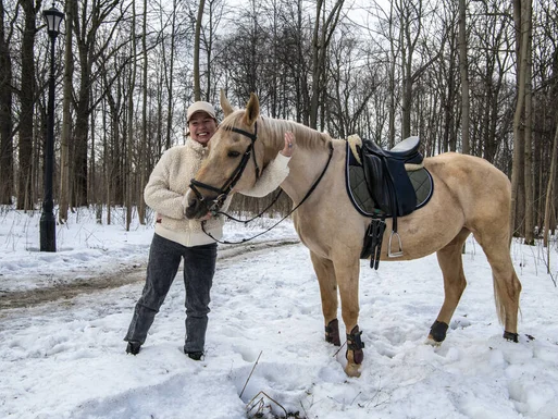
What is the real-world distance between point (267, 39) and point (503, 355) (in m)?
20.2

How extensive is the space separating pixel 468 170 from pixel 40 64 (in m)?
19.6

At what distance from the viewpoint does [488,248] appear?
3515mm

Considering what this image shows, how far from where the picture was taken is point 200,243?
288 cm

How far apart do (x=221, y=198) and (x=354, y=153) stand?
1.25 m

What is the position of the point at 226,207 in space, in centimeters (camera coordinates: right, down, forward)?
(-40, -2, 286)

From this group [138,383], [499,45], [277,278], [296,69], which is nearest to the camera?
[138,383]

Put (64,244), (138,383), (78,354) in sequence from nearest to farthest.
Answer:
(138,383)
(78,354)
(64,244)

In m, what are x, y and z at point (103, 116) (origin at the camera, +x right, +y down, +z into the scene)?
(-11.33, -5.98, 24.33)

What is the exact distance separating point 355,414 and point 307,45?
20.4 m

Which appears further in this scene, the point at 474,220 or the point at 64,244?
the point at 64,244

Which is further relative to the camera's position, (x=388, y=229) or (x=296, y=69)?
(x=296, y=69)

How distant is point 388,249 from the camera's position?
126 inches

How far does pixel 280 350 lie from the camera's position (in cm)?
316

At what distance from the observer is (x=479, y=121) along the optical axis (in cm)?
1606

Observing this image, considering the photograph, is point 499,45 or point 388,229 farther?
point 499,45

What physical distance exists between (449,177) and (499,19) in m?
14.9

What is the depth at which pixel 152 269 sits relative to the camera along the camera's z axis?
2.90 metres

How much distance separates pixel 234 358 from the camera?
2940mm

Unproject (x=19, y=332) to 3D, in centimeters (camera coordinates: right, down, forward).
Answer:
(-240, 113, 346)

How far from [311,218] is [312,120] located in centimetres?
1146

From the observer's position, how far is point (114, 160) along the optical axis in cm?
1346

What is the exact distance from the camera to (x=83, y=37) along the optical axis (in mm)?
17246
